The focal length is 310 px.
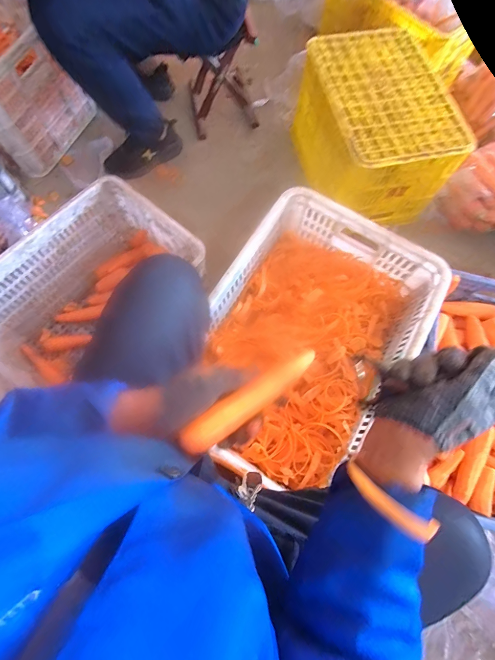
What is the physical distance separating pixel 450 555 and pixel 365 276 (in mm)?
580

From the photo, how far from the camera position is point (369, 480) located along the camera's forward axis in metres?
0.29

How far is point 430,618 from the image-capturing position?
0.42m

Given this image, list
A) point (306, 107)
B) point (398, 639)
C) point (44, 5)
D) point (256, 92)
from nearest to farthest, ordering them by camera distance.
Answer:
point (398, 639) < point (44, 5) < point (306, 107) < point (256, 92)

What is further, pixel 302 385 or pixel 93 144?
pixel 93 144

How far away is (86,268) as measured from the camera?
3.043 ft

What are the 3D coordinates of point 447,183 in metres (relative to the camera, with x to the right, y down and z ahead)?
(0.689, -0.502, 1.071)

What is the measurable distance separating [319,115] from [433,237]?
0.58 m

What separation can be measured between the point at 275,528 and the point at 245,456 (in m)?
0.25

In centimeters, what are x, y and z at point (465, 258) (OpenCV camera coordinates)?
(79.8, -26.1, 113.9)

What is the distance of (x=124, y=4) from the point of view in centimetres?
71.9

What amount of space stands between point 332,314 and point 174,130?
2.927 ft

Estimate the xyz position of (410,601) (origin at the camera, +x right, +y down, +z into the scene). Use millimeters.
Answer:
(144, 239, 275)

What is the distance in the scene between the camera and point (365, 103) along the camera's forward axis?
90.0cm

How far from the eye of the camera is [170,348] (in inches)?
18.29

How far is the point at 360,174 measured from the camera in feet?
2.83

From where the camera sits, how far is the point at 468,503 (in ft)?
2.15

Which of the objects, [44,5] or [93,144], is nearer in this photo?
[44,5]

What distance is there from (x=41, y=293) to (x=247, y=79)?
1.22 metres

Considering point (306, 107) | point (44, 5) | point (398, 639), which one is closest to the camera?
point (398, 639)

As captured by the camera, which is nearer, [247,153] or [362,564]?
[362,564]

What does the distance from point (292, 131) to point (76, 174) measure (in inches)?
32.79

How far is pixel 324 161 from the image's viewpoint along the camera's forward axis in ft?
3.30
